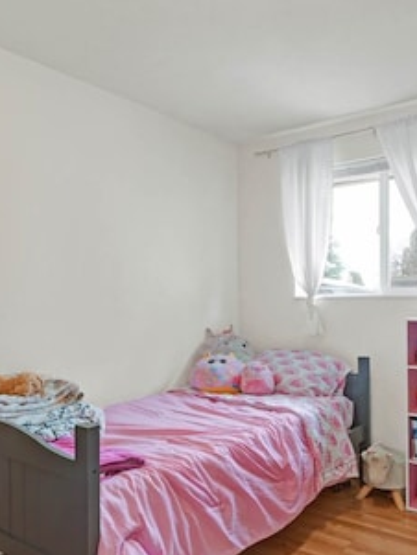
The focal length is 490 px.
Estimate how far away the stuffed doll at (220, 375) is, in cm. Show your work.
Edges: (190, 373), (241, 373)
Actual span ≈ 34.3 cm
Span in the image = 241 - 190 = 51 px
Distance from the camera = focal length · actual span / span in the image = 490 · 34.3 / 51 = 329.5 cm
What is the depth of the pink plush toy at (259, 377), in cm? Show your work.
Edges: (239, 377), (275, 377)
Actual span ≈ 23.1 cm
Span in the image = 275 - 239 = 36 px
Distance from the camera = focal length · actual span / span in the image = 490 · 23.1 / 36 = 314.4 cm
